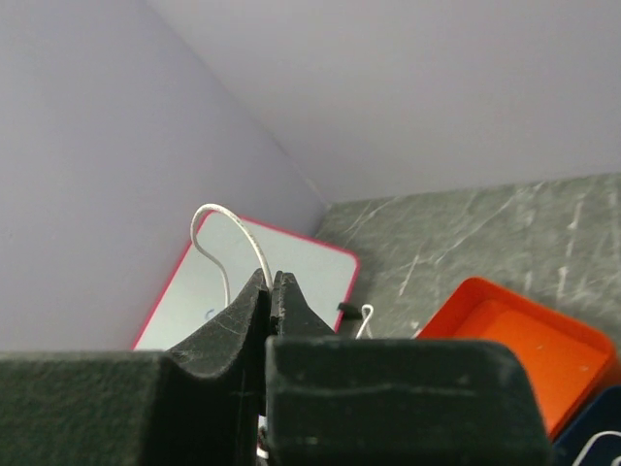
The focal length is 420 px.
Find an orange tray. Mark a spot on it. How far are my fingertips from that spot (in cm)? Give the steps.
Where the fingertips would meet: at (275, 284), depth ~ 14.9 cm
Orange tray: at (566, 351), depth ~ 46.8 cm
Ahead = object depth - fingertip depth = 46.8 - 14.9 = 31.9 cm
Right of the fingertips ~ 31.3 cm
Down from the fingertips ~ 11.7 cm
Total distance = sqrt(ahead**2 + right**2 + down**2) = sqrt(31.9**2 + 31.3**2 + 11.7**2) = 46.2 cm
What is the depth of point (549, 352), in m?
0.478
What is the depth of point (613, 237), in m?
0.517
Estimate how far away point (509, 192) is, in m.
0.666
